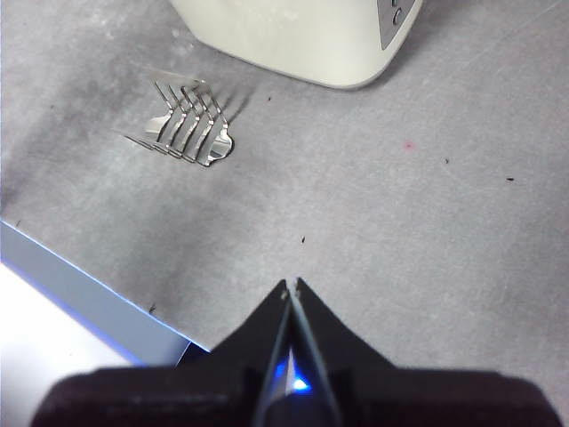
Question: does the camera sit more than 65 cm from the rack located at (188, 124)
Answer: no

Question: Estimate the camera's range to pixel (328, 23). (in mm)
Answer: 319 mm

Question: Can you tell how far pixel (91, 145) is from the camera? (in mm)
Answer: 489 mm

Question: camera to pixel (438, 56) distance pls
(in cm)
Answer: 39.9 cm

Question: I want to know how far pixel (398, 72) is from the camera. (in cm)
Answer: 40.6 cm

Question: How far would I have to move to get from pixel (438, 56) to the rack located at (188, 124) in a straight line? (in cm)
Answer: 27.4 cm

